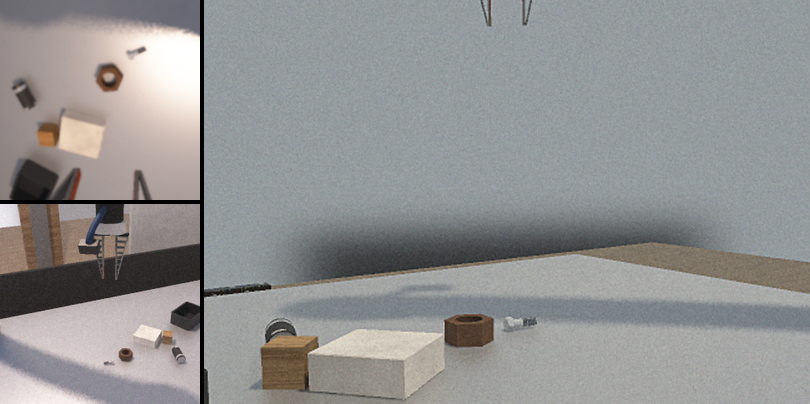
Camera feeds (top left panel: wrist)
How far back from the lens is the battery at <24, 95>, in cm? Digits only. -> 43.4
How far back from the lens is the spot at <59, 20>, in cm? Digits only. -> 39.2
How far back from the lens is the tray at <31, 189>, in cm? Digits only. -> 56.6
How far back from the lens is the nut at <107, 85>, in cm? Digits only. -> 41.1
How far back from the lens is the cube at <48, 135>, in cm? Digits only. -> 45.0
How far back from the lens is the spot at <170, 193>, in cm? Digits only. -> 50.3
